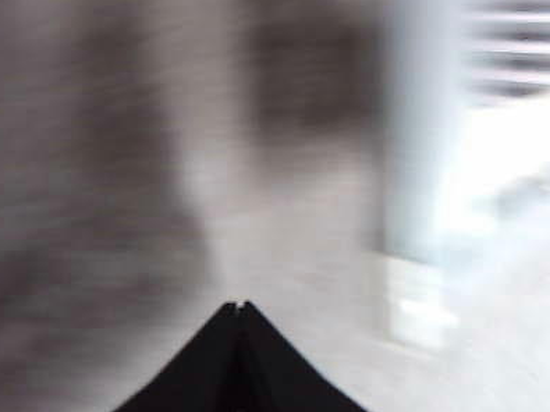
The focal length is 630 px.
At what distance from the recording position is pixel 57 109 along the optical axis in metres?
0.103

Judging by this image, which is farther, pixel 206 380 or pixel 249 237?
pixel 249 237

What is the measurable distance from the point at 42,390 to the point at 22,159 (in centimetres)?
4.2

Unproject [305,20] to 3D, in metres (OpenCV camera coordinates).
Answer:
(0.007, -0.044, 0.149)

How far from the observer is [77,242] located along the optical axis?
0.111 meters

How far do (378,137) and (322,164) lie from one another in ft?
0.091

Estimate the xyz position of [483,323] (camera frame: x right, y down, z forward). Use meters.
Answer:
(0.094, 0.053, 0.294)

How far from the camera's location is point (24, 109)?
3.88 inches

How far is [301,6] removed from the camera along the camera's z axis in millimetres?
147

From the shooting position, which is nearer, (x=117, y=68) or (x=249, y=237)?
(x=117, y=68)

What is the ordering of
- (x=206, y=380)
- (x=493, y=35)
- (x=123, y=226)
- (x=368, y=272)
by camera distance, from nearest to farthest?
(x=206, y=380), (x=123, y=226), (x=368, y=272), (x=493, y=35)

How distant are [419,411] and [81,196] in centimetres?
19.2

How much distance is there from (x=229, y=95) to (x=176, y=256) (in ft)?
0.119

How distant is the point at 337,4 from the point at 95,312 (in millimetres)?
95

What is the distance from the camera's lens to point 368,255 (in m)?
0.196

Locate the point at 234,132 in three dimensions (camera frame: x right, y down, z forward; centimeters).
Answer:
(-0.9, -1.6, 13.8)

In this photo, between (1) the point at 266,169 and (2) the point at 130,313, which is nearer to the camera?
(2) the point at 130,313

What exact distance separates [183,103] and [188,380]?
55 mm

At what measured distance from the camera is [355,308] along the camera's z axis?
198 mm

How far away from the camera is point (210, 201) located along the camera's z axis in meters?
0.136

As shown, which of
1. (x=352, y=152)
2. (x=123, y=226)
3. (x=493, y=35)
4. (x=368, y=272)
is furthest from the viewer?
(x=493, y=35)

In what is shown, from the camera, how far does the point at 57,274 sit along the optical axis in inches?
4.30

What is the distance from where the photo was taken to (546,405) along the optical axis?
0.430 meters
